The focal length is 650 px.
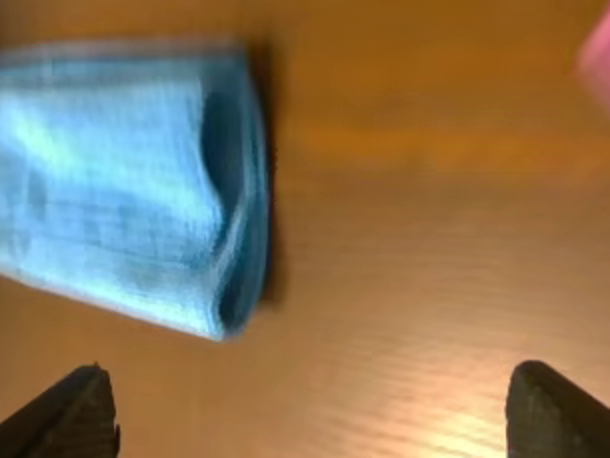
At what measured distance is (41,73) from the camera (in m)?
0.326

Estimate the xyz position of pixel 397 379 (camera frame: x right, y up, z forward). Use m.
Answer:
(0.029, -0.047, 0.211)

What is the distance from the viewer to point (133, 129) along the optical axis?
0.263 m

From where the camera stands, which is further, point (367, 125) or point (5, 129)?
point (5, 129)

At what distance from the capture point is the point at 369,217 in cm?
21.3

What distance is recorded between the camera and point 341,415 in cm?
22.7

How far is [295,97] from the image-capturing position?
0.229 m

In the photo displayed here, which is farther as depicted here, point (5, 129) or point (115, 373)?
point (5, 129)

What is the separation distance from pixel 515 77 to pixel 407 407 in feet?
0.349

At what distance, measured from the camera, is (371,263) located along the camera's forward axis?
0.214 m

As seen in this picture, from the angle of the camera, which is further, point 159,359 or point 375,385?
point 159,359

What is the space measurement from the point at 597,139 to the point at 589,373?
0.200ft

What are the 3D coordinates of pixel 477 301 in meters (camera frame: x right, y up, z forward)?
(0.050, -0.021, 0.191)

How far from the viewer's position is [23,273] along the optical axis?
34.4 cm

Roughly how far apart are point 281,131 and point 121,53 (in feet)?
0.346

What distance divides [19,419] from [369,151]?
152 mm

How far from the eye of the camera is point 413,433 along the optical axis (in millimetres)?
209

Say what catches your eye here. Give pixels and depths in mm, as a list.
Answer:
- blue cloth (101, 181): 293 mm
